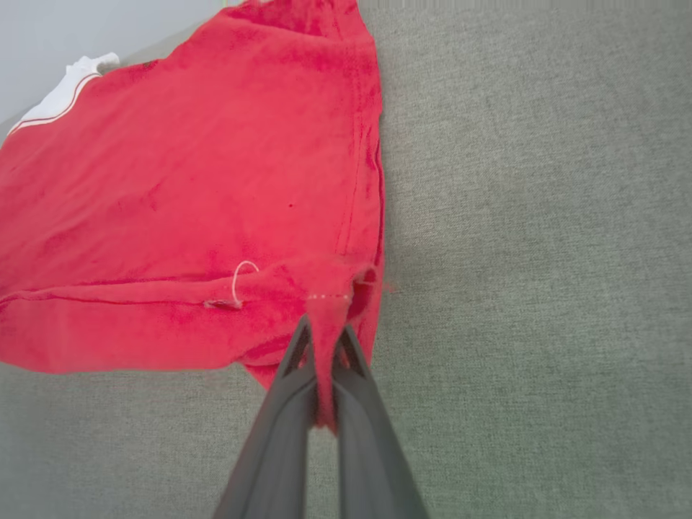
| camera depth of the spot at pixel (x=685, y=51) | 18.3 cm. |
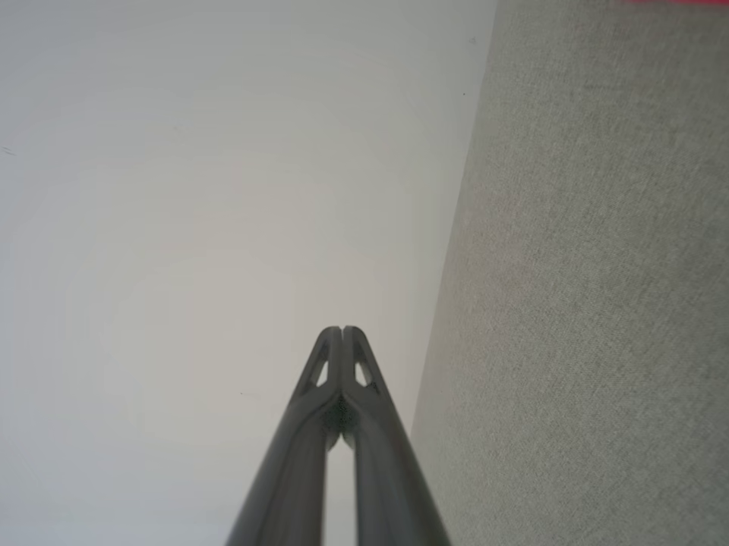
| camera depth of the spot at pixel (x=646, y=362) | 16.0 cm. |
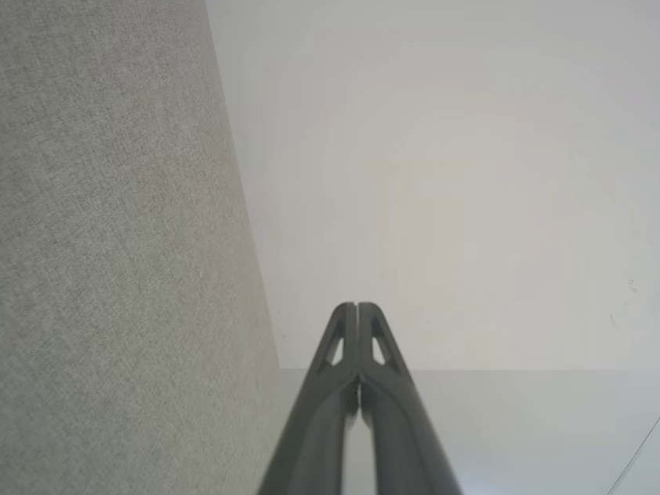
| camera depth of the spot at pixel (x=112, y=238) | 19.6 cm. |
